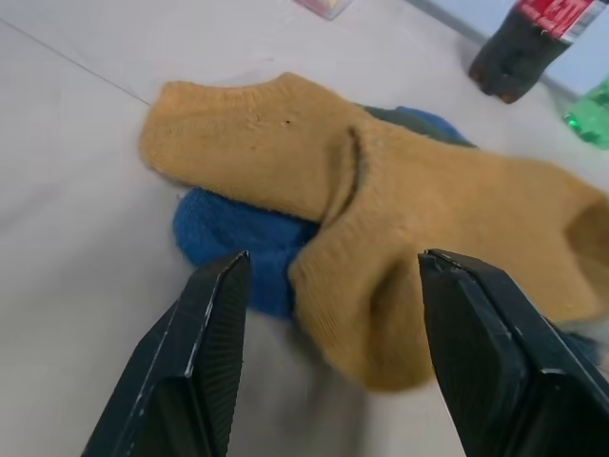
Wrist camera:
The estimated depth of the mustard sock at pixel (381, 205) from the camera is 13cm.
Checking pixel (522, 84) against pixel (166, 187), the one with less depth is pixel (166, 187).
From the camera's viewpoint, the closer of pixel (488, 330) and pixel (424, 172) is pixel (488, 330).
